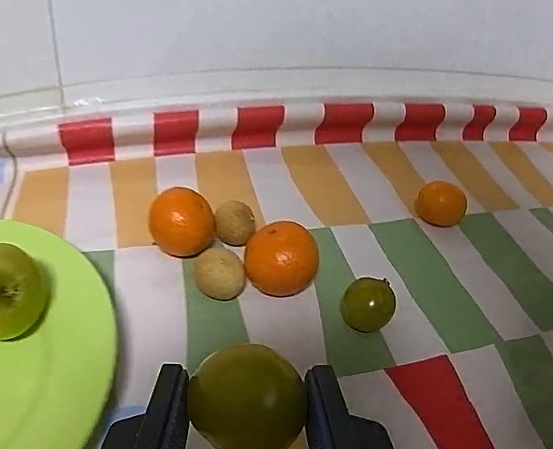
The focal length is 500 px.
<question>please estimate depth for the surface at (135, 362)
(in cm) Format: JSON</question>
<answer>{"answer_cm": 23.2}</answer>
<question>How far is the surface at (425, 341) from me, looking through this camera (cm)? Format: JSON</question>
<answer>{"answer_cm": 25.6}</answer>
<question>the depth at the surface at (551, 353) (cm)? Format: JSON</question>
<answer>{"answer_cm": 25.1}</answer>
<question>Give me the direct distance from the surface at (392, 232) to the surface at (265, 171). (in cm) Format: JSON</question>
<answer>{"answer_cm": 11.1}</answer>
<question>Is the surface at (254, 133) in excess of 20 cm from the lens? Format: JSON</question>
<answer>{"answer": true}</answer>
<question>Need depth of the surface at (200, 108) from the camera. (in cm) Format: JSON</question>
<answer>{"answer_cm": 37.5}</answer>
